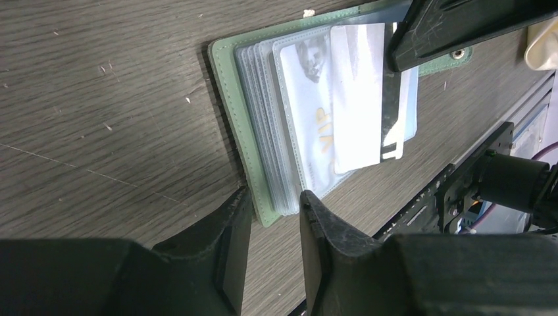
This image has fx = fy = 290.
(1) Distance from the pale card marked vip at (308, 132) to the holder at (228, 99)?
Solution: Around 4.7 cm.
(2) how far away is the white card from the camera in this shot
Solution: Around 16.8 cm.
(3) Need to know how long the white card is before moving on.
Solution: Around 8.4 cm.
